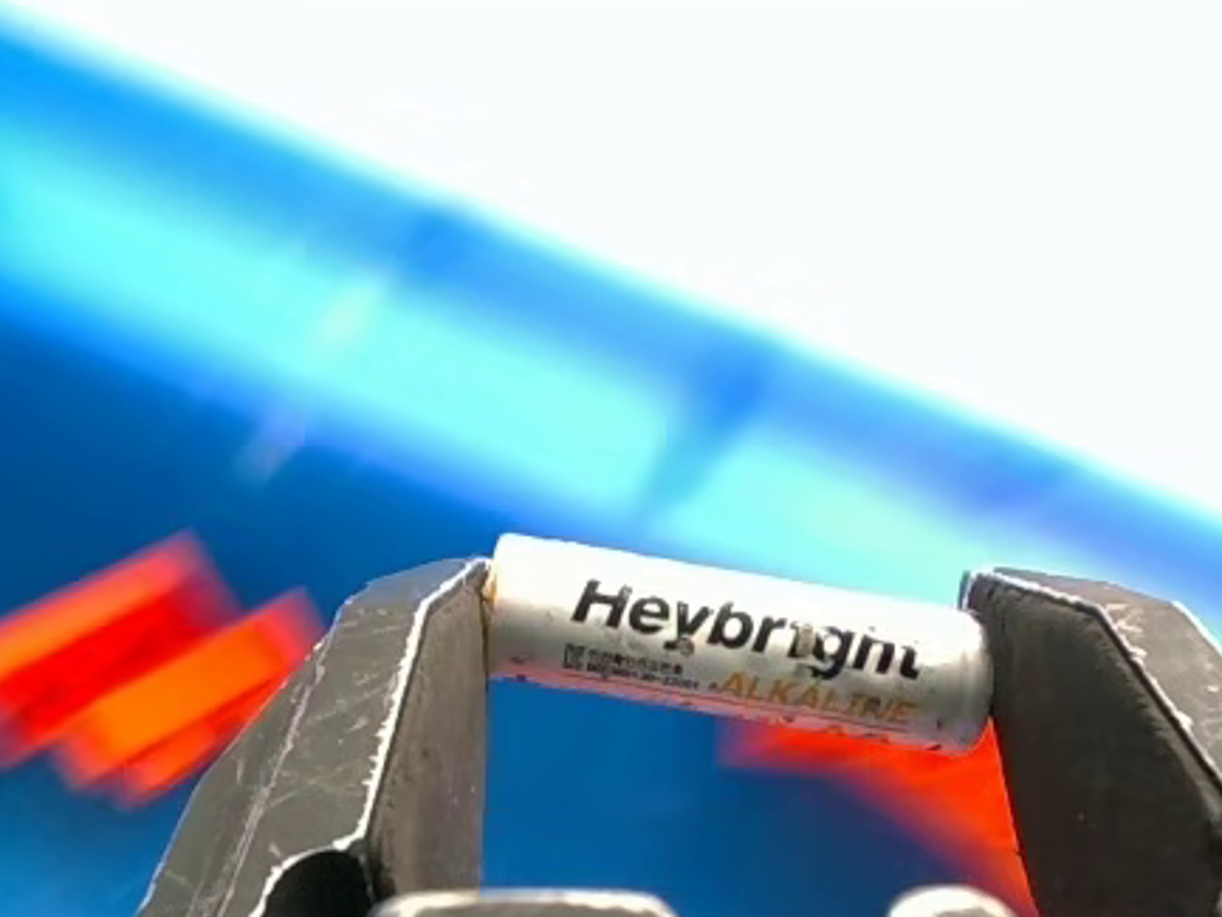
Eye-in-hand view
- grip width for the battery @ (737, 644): 1.3 cm
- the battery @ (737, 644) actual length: 4.5 cm
